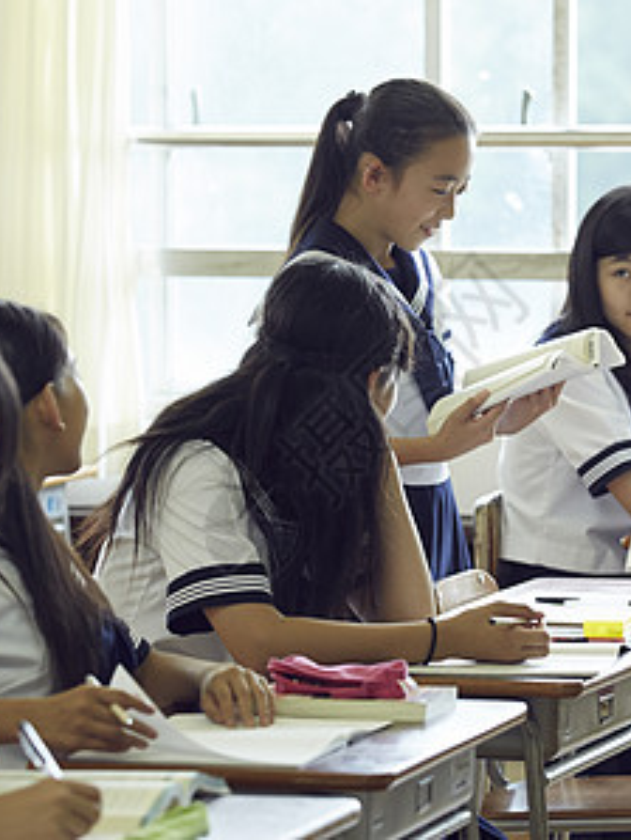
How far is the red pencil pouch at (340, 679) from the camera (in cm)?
361.9
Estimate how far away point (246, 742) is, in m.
3.268
